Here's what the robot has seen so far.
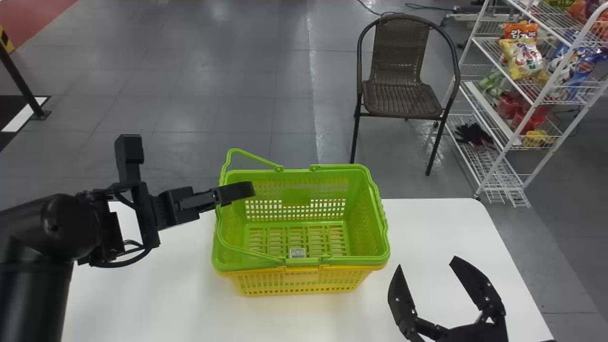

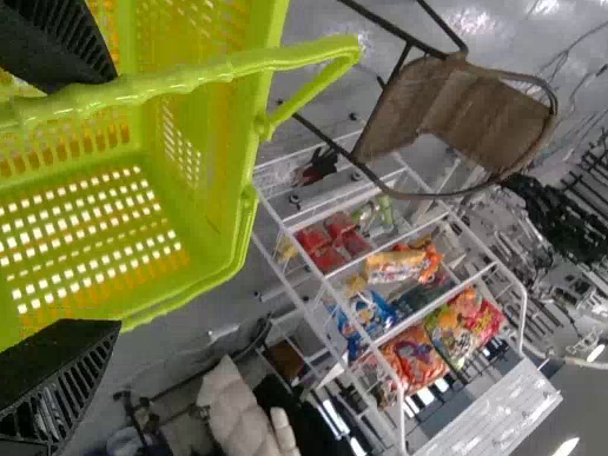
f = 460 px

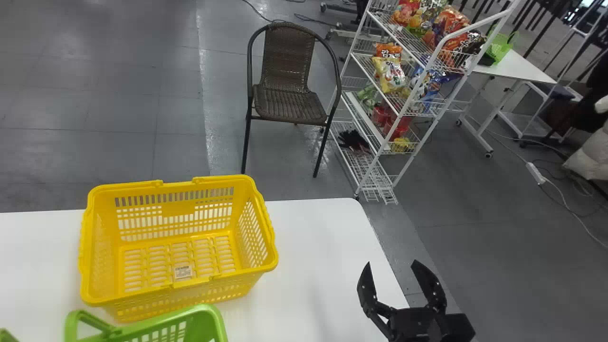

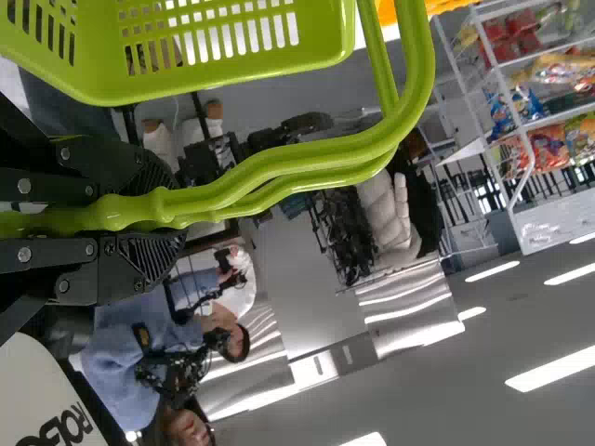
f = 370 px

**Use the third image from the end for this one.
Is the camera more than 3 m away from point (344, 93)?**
nope

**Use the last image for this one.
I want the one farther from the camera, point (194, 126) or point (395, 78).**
Point (395, 78) is the farther one.

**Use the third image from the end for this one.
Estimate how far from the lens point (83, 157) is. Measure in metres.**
The depth is 0.50 m.

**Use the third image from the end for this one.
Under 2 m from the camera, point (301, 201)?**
nope

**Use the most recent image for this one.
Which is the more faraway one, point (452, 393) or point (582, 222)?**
Point (452, 393) is more distant.

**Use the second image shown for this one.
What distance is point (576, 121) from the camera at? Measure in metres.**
Its depth is about 4.93 m.

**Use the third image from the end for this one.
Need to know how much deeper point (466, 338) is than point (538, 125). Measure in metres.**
The gap is 0.25 m.

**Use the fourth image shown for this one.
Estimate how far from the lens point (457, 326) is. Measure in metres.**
Looks like 3.92 m.

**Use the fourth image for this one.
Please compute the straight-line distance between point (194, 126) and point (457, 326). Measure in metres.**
Looks like 3.37 m.

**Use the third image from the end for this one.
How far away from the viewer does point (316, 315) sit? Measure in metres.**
That's 1.78 m.

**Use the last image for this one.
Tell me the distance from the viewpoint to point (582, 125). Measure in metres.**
It's about 1.66 m away.

